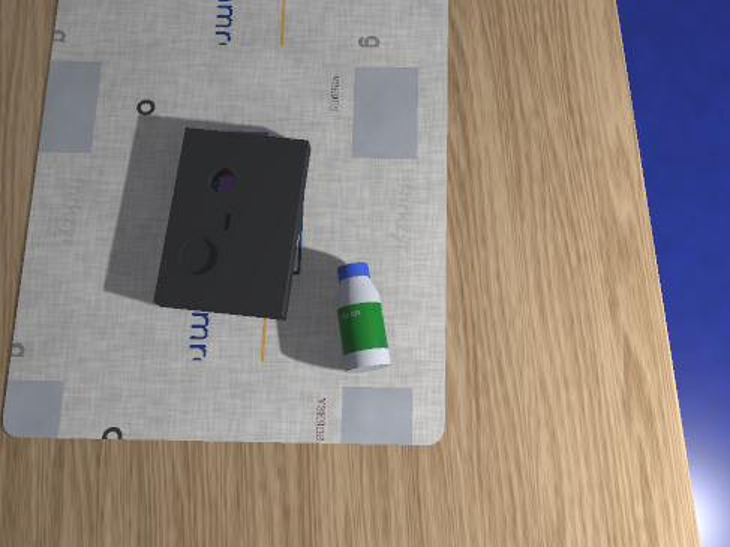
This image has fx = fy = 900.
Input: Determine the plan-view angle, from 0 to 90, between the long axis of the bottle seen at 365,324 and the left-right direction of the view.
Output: 81°
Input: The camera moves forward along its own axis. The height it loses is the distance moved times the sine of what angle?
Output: 78°
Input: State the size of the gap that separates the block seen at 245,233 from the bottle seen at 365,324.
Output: 4.5 centimeters
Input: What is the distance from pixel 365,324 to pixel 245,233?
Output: 15.0 centimeters
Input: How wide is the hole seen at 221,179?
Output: 2.6 centimeters
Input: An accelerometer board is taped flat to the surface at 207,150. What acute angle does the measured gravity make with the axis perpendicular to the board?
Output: 0°
